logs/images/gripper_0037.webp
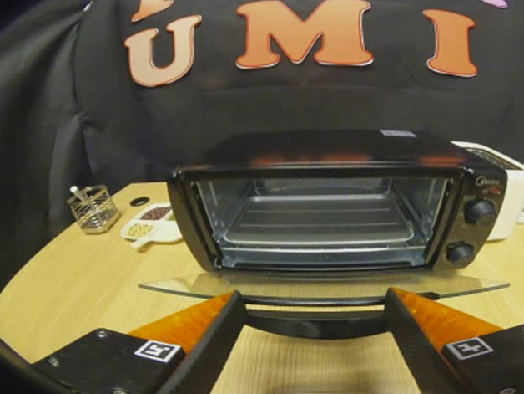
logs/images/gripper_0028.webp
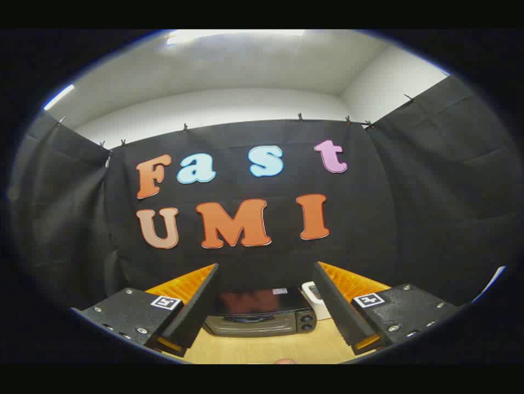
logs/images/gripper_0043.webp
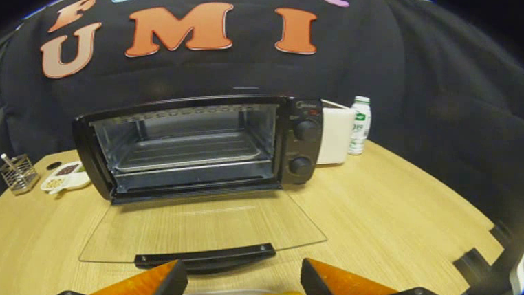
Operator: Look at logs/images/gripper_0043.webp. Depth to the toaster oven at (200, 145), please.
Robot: 40 cm
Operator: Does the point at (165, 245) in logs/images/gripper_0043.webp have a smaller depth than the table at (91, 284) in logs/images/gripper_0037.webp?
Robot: yes
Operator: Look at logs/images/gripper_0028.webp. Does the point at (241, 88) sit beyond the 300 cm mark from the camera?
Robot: no
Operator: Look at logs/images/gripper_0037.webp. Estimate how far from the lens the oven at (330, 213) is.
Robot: 38 cm
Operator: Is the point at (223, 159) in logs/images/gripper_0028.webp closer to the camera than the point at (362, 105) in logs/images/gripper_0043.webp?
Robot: no
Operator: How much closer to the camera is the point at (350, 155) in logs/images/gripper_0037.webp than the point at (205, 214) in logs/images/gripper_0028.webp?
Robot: 68 cm
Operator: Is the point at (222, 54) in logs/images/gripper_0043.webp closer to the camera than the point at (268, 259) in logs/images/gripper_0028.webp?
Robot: yes
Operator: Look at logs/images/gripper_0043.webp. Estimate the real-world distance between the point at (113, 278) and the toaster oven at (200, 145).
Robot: 29 cm
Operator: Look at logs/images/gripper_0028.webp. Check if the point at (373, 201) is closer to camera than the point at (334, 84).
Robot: yes
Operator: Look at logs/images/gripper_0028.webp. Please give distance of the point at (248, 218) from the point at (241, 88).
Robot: 186 cm
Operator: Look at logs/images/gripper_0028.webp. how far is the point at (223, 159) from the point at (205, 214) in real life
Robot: 37 cm
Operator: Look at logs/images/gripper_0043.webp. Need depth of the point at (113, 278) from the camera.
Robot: 17 cm
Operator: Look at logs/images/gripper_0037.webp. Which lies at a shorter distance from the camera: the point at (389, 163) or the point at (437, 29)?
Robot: the point at (389, 163)
